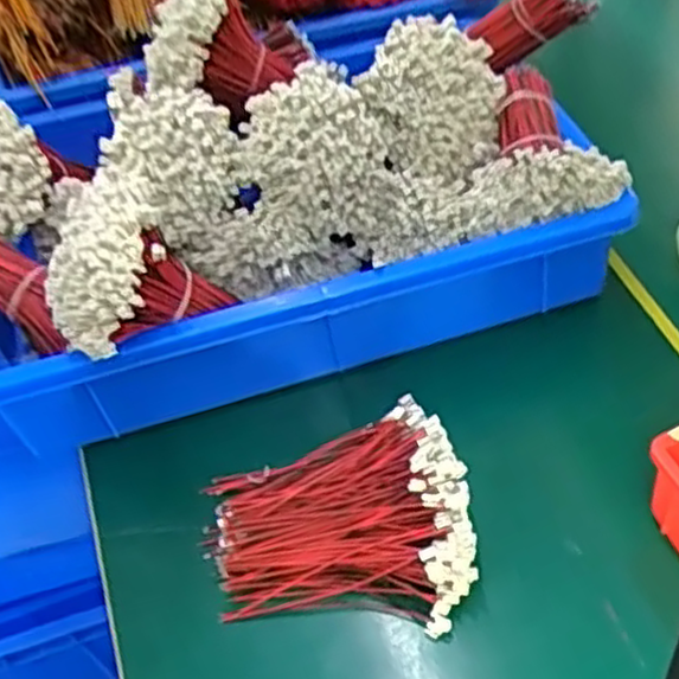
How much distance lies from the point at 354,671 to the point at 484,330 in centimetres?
27.9

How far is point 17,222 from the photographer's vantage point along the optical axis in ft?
1.932

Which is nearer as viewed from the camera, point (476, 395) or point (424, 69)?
point (476, 395)

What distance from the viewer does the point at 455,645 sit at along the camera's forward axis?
0.432m

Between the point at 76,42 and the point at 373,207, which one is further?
the point at 76,42

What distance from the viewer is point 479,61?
0.632 m

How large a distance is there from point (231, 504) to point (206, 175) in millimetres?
209

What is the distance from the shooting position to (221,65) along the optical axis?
0.638 metres

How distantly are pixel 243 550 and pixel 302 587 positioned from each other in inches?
1.52

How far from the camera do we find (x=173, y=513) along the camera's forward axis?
1.745 feet

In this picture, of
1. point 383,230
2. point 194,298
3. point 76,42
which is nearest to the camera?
point 194,298

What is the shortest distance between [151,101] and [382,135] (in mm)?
143

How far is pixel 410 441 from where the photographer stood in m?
0.493

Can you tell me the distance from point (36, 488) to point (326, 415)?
0.394m

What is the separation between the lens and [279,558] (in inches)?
18.46

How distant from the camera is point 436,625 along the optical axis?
1.439 feet

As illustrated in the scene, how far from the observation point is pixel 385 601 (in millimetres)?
452

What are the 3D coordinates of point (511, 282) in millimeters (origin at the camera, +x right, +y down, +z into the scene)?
(117, -37, 584)

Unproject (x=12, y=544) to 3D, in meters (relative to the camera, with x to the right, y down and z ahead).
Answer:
(-0.305, 0.199, 0.841)

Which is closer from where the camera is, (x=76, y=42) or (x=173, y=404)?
(x=173, y=404)

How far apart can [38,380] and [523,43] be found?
45.0cm

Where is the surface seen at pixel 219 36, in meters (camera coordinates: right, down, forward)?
(-0.071, -0.188, 0.629)

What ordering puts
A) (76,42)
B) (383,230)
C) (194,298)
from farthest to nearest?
(76,42) → (383,230) → (194,298)
